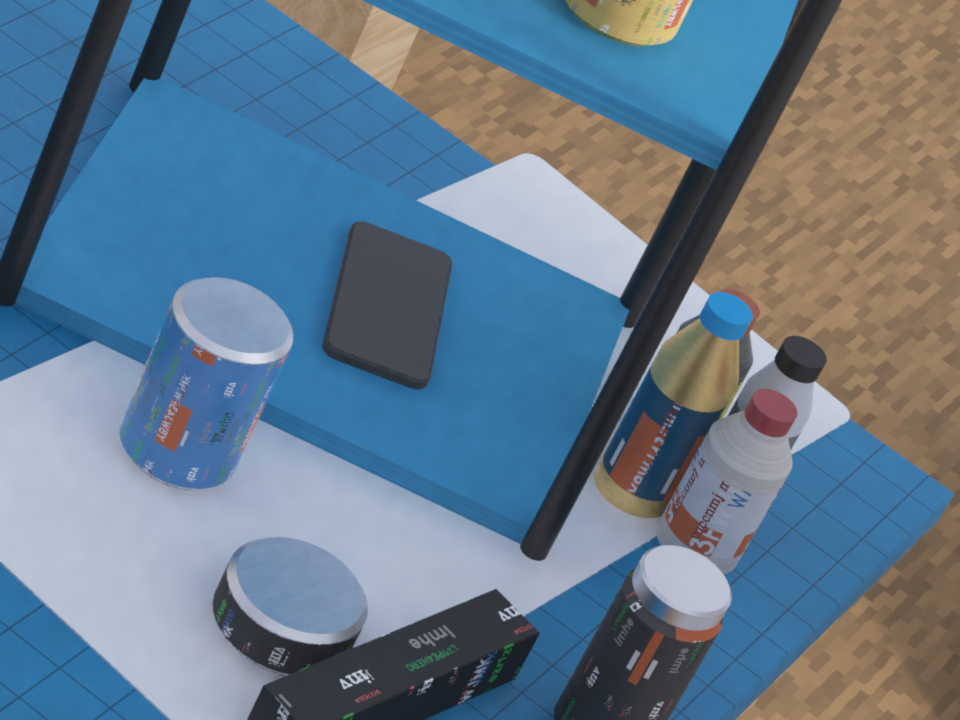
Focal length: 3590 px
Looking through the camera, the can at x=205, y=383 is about 2.07 m away.
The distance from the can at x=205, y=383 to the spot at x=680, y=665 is 0.32 m.
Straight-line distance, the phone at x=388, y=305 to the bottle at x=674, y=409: 0.21 m.
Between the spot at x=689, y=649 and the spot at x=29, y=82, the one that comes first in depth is the spot at x=689, y=649.
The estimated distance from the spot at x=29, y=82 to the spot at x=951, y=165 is 2.05 m.
